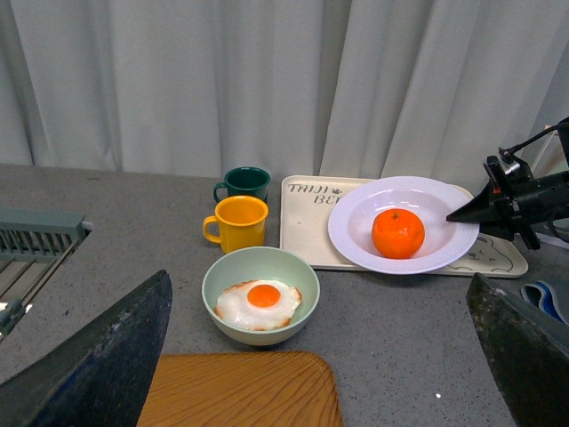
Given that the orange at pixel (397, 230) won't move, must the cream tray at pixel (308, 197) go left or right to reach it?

right

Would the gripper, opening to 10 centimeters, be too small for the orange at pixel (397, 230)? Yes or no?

no

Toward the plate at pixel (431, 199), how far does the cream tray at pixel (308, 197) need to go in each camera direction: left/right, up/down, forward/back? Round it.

right by 20 centimeters, down by 1 centimeter, back by 10 centimeters

